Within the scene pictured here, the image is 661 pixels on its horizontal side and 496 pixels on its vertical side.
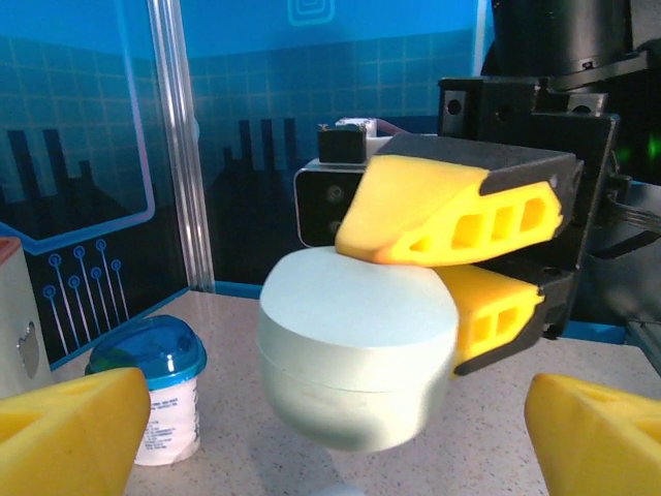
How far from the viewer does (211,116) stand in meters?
0.712

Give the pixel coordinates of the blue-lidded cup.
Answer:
(153, 385)

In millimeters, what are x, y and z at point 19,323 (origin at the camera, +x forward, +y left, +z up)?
(309, 242, -59)

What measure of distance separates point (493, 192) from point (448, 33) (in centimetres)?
54.8

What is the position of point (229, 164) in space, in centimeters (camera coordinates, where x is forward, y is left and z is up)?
(72.8, 18.2, 14.9)

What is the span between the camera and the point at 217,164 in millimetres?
736

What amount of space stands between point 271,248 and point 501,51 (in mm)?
595

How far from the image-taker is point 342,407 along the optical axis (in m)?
0.067

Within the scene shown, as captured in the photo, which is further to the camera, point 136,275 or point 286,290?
point 136,275

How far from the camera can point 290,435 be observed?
0.388 metres

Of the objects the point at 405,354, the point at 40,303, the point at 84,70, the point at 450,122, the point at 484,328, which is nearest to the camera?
the point at 405,354

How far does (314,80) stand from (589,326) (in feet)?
1.833

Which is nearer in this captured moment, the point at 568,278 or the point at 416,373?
the point at 416,373

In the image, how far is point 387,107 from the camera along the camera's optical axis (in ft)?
1.995

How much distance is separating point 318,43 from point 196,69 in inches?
9.00

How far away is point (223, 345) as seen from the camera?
555 millimetres

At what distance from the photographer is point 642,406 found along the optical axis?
0.069 m

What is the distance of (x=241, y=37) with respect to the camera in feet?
2.138

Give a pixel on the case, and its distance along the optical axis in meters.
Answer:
[351, 357], 0.066 meters
